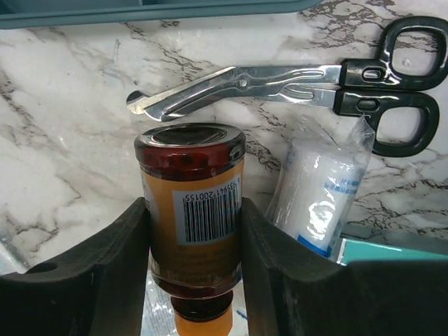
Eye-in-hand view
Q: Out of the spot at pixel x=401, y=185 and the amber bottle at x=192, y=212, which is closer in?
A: amber bottle at x=192, y=212
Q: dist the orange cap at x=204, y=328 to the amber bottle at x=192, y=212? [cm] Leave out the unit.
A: 6.2
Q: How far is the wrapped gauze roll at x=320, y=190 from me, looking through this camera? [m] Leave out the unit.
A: 0.140
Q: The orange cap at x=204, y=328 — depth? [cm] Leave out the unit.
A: 14.7
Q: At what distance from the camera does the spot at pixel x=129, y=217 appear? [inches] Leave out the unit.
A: 4.6
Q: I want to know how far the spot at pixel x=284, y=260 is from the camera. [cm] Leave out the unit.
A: 8.0
